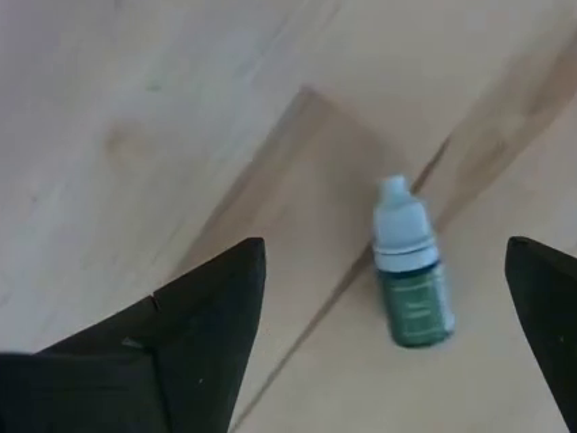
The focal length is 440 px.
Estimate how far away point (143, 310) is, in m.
0.068
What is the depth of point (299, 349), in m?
0.140
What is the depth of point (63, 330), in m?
0.134
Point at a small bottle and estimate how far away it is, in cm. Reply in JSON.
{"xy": [409, 265], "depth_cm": 12.5}
